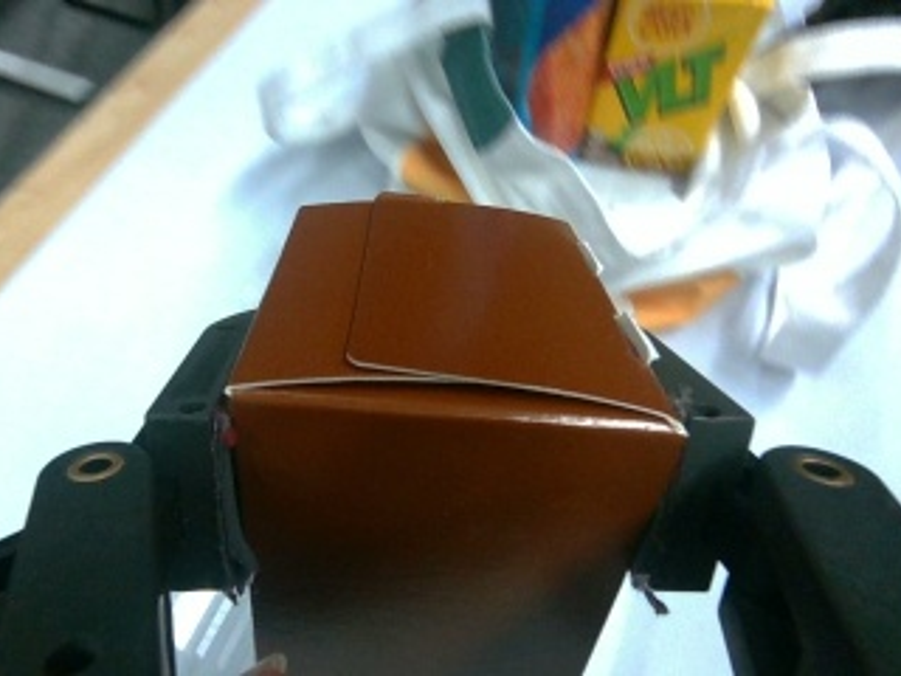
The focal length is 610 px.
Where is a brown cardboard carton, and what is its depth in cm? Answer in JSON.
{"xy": [460, 432], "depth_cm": 7.1}
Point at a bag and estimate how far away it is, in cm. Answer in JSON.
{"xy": [778, 218], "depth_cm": 27.7}
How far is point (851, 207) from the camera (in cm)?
33.3
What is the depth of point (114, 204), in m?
0.387
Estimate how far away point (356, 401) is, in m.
0.071
